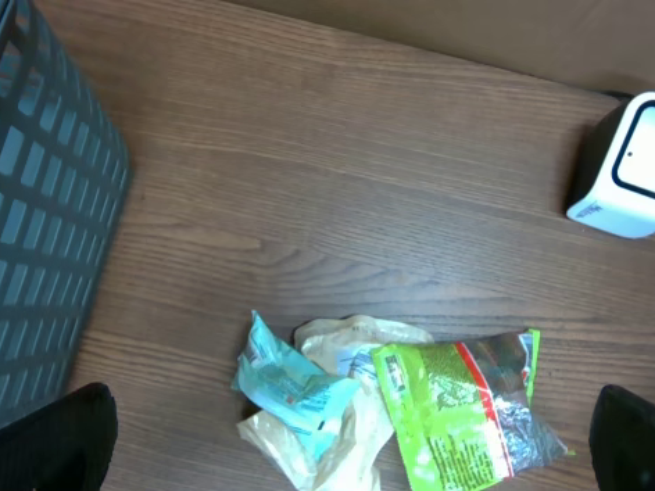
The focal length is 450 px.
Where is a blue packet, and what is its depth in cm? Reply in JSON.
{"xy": [307, 395], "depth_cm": 36.9}
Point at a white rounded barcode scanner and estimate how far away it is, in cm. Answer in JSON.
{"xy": [645, 146], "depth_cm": 42.4}
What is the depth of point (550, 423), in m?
0.454
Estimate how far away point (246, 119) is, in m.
0.479
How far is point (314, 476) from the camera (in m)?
0.379
